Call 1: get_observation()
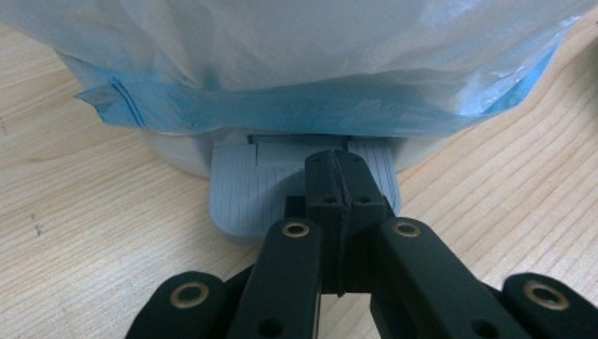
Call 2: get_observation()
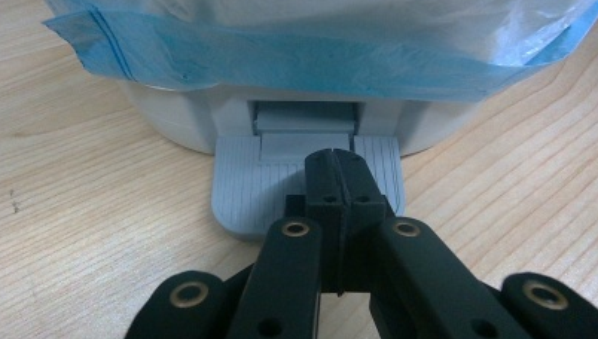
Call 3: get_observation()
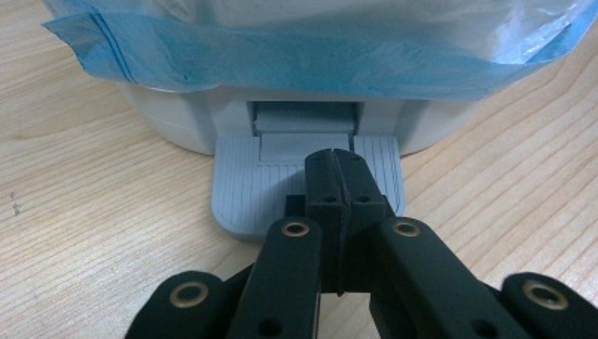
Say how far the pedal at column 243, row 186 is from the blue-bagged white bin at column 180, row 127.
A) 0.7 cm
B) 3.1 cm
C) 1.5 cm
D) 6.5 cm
B
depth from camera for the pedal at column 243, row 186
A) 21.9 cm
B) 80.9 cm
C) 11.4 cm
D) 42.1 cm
C
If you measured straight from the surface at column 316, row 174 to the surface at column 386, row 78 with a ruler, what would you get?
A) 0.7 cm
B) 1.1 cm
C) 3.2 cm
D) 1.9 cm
C
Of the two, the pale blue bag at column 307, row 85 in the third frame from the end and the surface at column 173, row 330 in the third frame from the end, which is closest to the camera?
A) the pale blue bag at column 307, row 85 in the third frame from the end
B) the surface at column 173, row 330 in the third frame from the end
B
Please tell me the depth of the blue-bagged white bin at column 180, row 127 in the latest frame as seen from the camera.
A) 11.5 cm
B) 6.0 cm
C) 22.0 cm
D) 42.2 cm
A
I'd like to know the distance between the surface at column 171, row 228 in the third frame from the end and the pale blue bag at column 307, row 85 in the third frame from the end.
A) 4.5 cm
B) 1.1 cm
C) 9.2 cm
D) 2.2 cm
C
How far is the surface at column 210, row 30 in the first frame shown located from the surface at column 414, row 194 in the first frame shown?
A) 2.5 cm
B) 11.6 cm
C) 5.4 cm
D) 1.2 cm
B
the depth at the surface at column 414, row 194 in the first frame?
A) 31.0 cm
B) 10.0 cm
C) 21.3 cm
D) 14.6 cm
D
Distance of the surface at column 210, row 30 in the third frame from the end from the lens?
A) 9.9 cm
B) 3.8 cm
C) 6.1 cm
C
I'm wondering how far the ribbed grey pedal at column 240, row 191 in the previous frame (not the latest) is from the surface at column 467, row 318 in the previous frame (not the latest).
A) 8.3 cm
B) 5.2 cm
A
